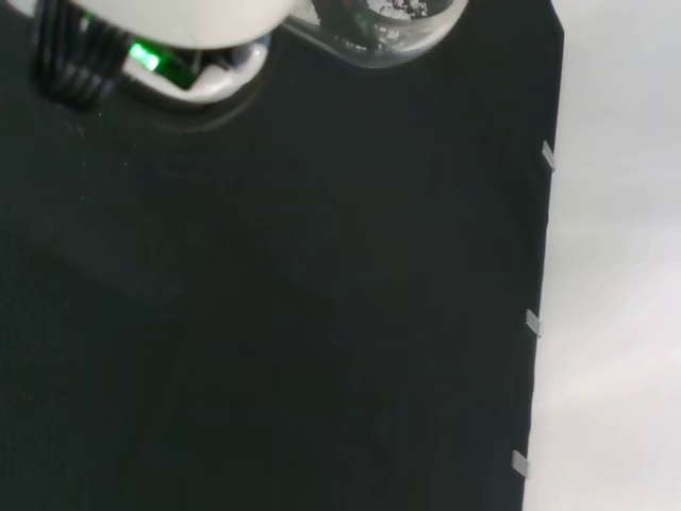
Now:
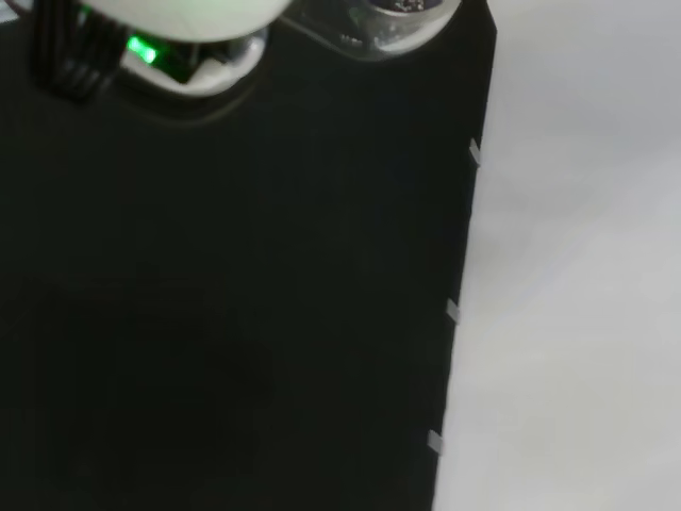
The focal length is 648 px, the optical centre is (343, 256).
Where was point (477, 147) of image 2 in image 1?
[550, 150]
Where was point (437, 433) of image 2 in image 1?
[522, 455]
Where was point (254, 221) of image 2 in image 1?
[315, 223]
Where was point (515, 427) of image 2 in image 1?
[610, 446]
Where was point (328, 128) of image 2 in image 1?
[390, 128]
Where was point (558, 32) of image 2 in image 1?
[631, 27]
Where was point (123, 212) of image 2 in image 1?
[179, 209]
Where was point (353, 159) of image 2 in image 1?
[418, 160]
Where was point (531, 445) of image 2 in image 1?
[629, 466]
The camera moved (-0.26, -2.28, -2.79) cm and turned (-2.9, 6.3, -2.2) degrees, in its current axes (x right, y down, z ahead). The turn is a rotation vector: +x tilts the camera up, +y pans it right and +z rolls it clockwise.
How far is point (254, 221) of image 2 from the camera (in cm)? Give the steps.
Match in image 1: (315, 223)
Lens distortion: small
Without the rotation = (315, 223) rotated by (2.9, -6.3, 2.2) degrees = (245, 187)
Parallax in y = 187 - 221 = -34 px
Pixels from centre = 187 - 256 = -69 px
Depth = (focal length * move down - pixels from centre * move ahead) / parallax = (648 * (-2.28) - (-69) * (-2.79)) / (-34) = (-1477.44 - 192.51) / (-34) = -1669.95 / (-34) = 49.1 cm
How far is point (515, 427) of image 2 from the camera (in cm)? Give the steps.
Match in image 1: (610, 446)
Lens distortion: small
Without the rotation = (610, 446) rotated by (2.9, -6.3, 2.2) degrees = (521, 413)
Parallax in y = 413 - 427 = -14 px
Pixels from centre = 413 - 256 = 157 px
Depth = (focal length * move down - pixels from centre * move ahead) / parallax = (648 * (-2.28) - 157 * (-2.79)) / (-14) = (-1477.44 - (-438.03)) / (-14) = -1039.41 / (-14) = 74.2 cm
